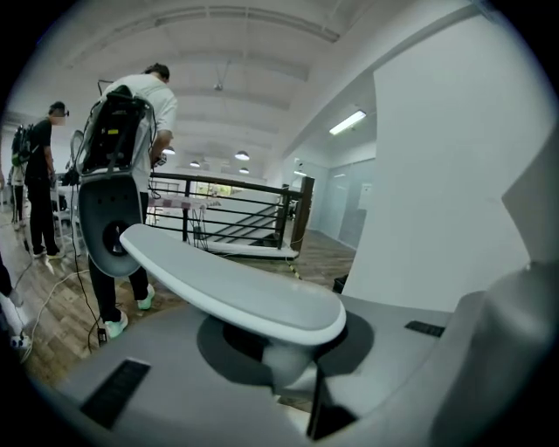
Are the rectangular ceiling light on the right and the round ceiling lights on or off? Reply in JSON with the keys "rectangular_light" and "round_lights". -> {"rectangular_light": "on", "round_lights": "on"}
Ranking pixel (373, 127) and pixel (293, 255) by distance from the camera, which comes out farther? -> Pixel (373, 127)
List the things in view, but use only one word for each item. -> People, railing, backpack, cables, lights, floor, wall, shoes
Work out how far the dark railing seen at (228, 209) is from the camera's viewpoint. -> Around 1.85 m
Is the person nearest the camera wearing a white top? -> Yes, the nearest person is wearing a white top.
